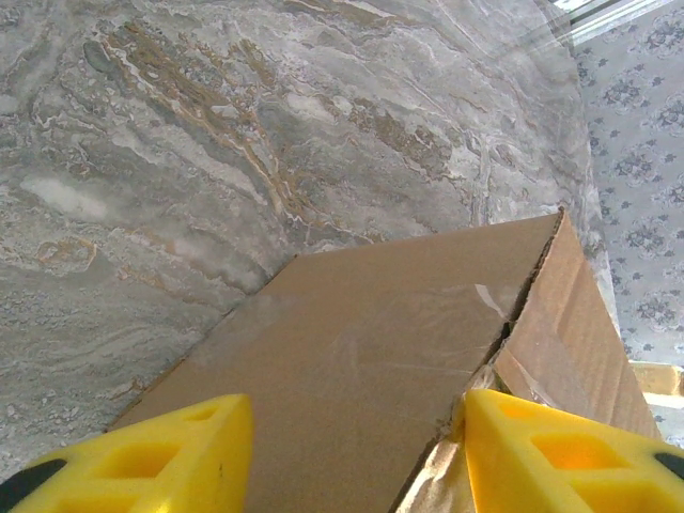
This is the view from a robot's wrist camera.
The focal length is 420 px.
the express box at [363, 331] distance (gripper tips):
4.4 cm
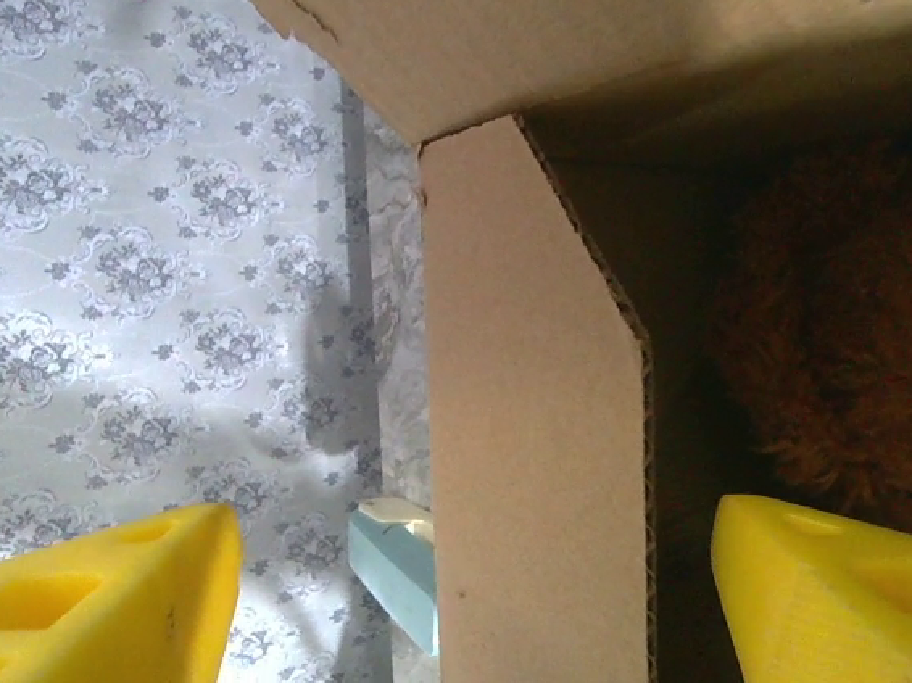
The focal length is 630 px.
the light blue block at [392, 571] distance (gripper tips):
30.4 cm
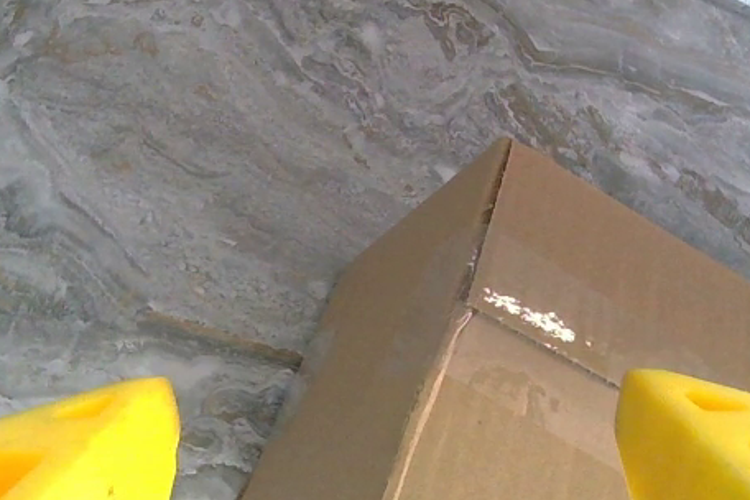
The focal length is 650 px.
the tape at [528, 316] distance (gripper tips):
10.6 cm
